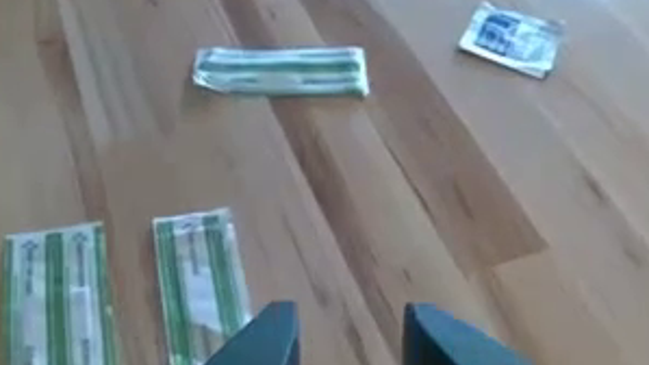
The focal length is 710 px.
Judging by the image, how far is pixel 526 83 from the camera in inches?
15.09

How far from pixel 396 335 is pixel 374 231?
5.1 cm

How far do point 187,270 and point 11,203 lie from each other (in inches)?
3.34

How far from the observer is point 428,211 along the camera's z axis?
31.9 centimetres

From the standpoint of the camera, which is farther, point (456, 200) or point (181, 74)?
point (181, 74)

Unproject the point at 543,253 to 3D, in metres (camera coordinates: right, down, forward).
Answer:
(0.095, 0.031, 0.310)

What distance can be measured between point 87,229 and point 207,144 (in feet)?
0.230

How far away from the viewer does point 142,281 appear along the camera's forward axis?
0.281 m

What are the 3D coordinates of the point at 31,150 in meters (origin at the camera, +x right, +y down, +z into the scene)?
(-0.135, -0.015, 0.320)

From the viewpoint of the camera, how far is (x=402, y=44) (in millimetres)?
395

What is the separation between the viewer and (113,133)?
0.332m

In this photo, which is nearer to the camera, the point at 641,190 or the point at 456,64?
the point at 641,190

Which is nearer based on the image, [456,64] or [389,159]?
[389,159]

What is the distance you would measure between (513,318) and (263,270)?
0.103 metres

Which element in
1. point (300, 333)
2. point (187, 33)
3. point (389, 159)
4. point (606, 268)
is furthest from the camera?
point (187, 33)

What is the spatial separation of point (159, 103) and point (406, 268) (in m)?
0.147

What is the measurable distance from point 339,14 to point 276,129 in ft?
0.332

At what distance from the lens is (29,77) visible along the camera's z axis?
1.155ft

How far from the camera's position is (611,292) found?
30.0 centimetres

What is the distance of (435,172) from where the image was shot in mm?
334

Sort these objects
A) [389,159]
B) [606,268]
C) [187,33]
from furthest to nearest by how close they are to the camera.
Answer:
[187,33] → [389,159] → [606,268]

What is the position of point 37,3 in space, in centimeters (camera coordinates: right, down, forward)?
(-16.1, -10.0, 39.0)

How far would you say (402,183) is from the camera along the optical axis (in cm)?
32.8
